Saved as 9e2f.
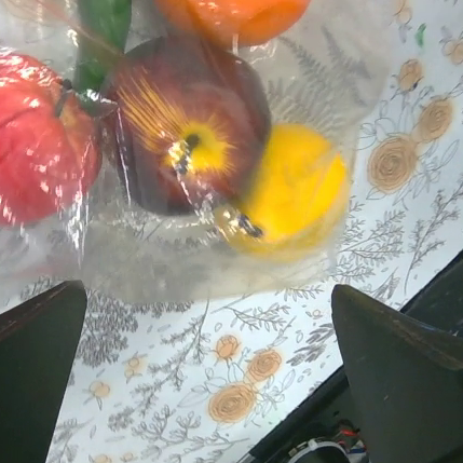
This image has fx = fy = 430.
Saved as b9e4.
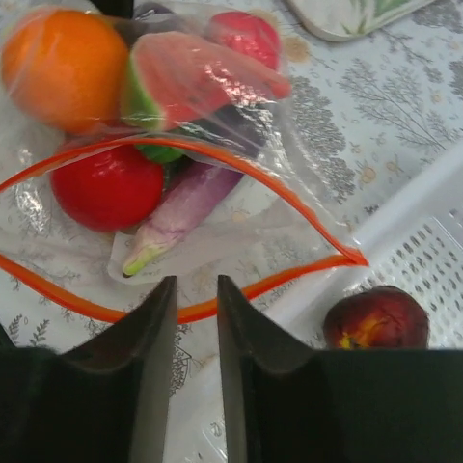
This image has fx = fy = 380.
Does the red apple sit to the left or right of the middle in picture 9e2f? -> Left.
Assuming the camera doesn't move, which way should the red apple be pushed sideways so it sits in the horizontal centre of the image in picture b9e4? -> Left.
